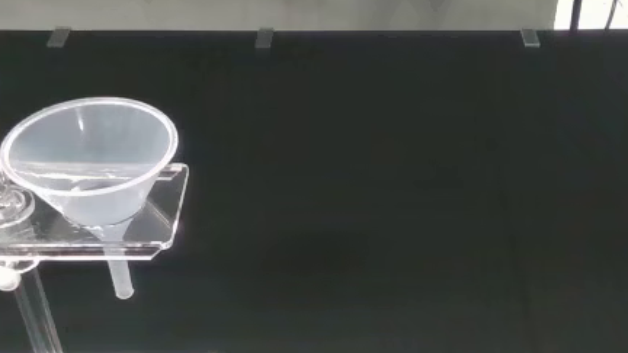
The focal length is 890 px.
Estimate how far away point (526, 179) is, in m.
0.83
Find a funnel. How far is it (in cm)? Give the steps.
Pixel: (90, 160)
Endpoints: (41, 110), (148, 193)
Apparent span = sqrt((148 - 41)^2 + (193 - 110)^2) = 135 px
Real span ≈ 7.4 cm
Depth = focal length * real span / apparent span = 890 * 7.4 / 135 = 48.8 cm
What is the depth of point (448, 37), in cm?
103.9
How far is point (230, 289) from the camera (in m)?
0.71
